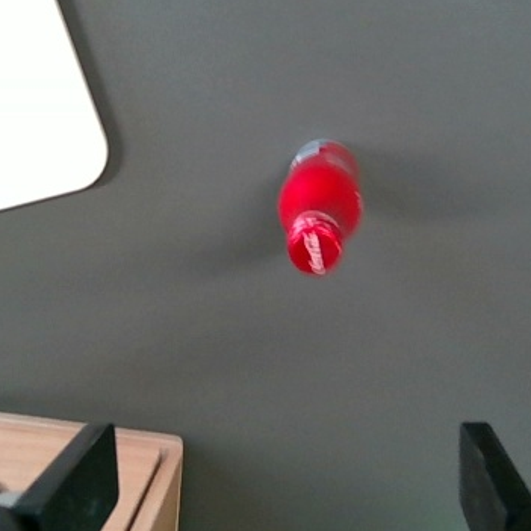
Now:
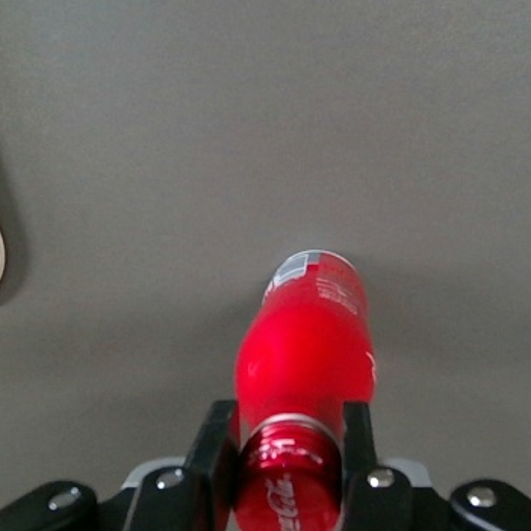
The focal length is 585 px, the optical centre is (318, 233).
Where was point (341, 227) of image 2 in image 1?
[340, 123]
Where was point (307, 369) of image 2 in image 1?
[323, 196]
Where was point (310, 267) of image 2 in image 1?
[321, 149]
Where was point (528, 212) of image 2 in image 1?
[469, 110]
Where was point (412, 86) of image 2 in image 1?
[388, 22]
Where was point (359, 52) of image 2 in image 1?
out of view
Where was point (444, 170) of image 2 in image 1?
[410, 81]
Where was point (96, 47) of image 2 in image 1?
out of view
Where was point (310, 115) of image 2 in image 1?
[317, 44]
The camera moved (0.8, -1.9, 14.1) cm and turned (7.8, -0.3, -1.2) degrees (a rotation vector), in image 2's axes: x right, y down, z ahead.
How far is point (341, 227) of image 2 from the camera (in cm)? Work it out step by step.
Match in image 1: (340, 123)
Lens distortion: small
Without the rotation = (340, 123) rotated by (-7.8, 0.3, 1.2) degrees = (344, 204)
Shift in y = 204 - 227 = -23 px
Pixels from centre = 204 - 233 = -29 px
Depth = (focal length · move down - pixels from centre · move ahead) / shift = (585 · (-1.9) - (-29) · 14.1) / (-23) = (-1111.5 - (-408.9)) / (-23) = -702.6 / (-23) = 30.5 cm
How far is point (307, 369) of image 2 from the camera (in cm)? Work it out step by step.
Match in image 1: (323, 196)
Lens distortion: small
Without the rotation = (323, 196) rotated by (-7.8, 0.3, 1.2) degrees = (326, 276)
Shift in y = 276 - 369 = -93 px
Pixels from centre = 276 - 233 = 43 px
Depth = (focal length · move down - pixels from centre · move ahead) / shift = (585 · (-1.9) - 43 · 14.1) / (-93) = (-1111.5 - 606.3) / (-93) = -1717.8 / (-93) = 18.5 cm
